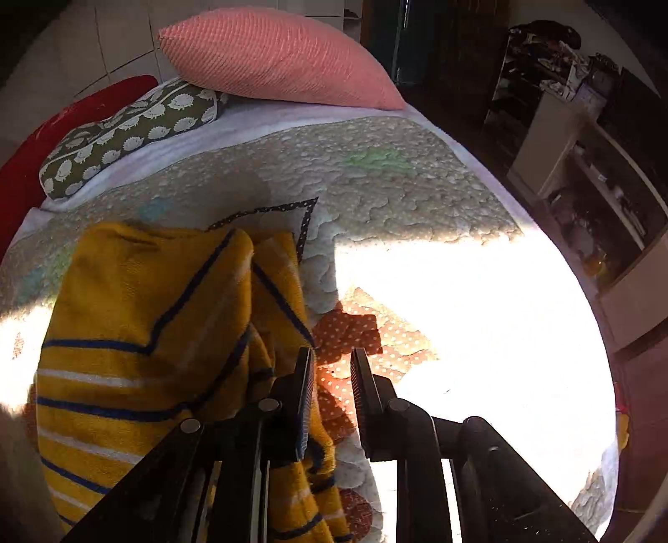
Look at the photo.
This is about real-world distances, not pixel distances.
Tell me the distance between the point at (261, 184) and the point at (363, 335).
approximately 17.5 centimeters

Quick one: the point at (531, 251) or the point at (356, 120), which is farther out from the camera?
the point at (356, 120)

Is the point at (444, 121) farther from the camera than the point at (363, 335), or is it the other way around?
the point at (444, 121)

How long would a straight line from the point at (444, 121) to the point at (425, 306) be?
approximately 210.5 centimeters

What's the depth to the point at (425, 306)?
approximately 17.5 centimeters

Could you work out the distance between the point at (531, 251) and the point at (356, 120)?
approximately 29.8 centimeters

